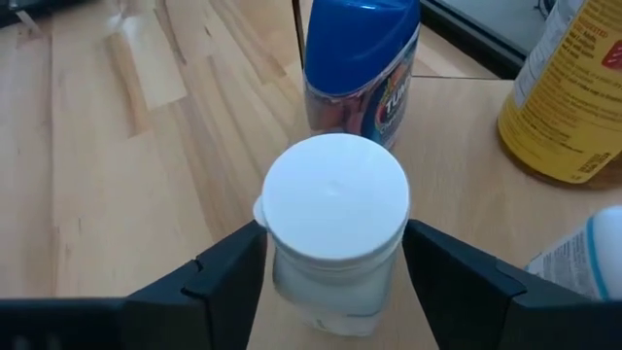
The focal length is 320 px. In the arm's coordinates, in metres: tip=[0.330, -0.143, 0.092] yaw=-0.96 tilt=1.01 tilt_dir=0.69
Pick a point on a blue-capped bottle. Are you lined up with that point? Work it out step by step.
Blue-capped bottle: at (362, 58)
Where the gripper would land, going straight down: (338, 230)
Gap right in the image ≈ 0.013 m
Gap up in the image ≈ 0.059 m
Image right, in the arm's axes = (cos(yaw), sin(yaw)) = (cos(-0.96), sin(-0.96)) = (0.574, -0.819)
Image up, in the arm's axes = (-sin(yaw), cos(yaw)) = (0.819, 0.574)
Move = gap right * image right + gap up * image up = 0.013 * (0.574, -0.819) + 0.059 * (0.819, 0.574) = (0.056, 0.023) m
New position = tip + move = (0.330, -0.143) + (0.056, 0.023) = (0.386, -0.120) m
Length of the move = sqrt(0.056^2 + 0.023^2) = 0.061 m
Lined up (within 0.02 m)? 0.061 >= 0.02, so no
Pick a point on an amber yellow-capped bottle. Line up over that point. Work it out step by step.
Amber yellow-capped bottle: at (573, 88)
Where the gripper would land, going straight down: (338, 230)
Gap right in the image ≈ 0.098 m
Gap up in the image ≈ 0.055 m
Image right, in the arm's axes = (cos(yaw), sin(yaw)) = (cos(-0.96), sin(-0.96)) = (0.574, -0.819)
Image up, in the arm's axes = (-sin(yaw), cos(yaw)) = (0.819, 0.574)
Move = gap right * image right + gap up * image up = 0.098 * (0.574, -0.819) + 0.055 * (0.819, 0.574) = (0.101, -0.049) m
New position = tip + move = (0.330, -0.143) + (0.101, -0.049) = (0.431, -0.192) m
Length of the move = sqrt(0.101^2 + (-0.049)^2) = 0.112 m
Lined up before the move (within 0.02 m)? 0.112 >= 0.02, so no
